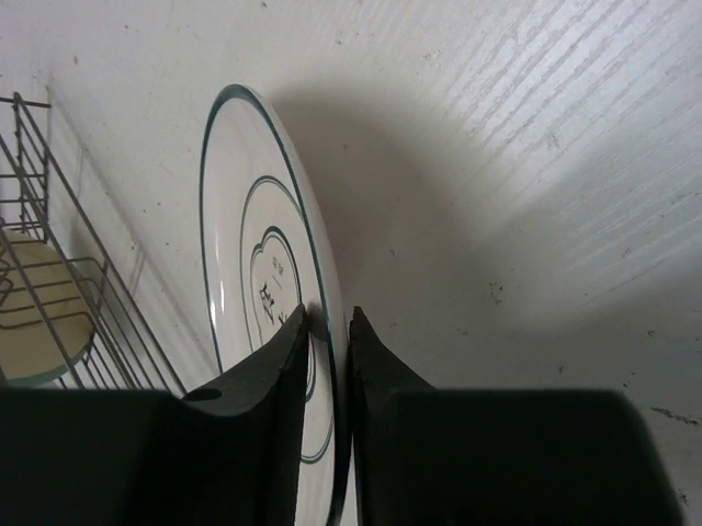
Determine whether the surface at (145, 48) or the cream-tan plate at (34, 323) is closer to the camera.
=> The surface at (145, 48).
Pick the farther one: the surface at (522, 237) or the white plate at (250, 259).
=> The white plate at (250, 259).
For the log: distance between the white plate at (250, 259) and the cream-tan plate at (34, 323), in mm?
=> About 273 millimeters.
Judging from the image, how far is the surface at (387, 106) from the surface at (97, 309), in mm?
=> About 390 millimeters.
Determine the distance from the surface at (522, 237) to the surface at (522, 124). Give it in mm.
=> About 31 millimeters.
how much further is the surface at (97, 309) than the surface at (522, 124) from the cam
Give it in mm.
=> About 302 millimeters.
What's the range from the camera to the surface at (211, 233), in mm?
=> About 217 millimeters.
How far apart, point to point, are the surface at (145, 48) and the surface at (415, 201), in mm?
=> About 183 millimeters.
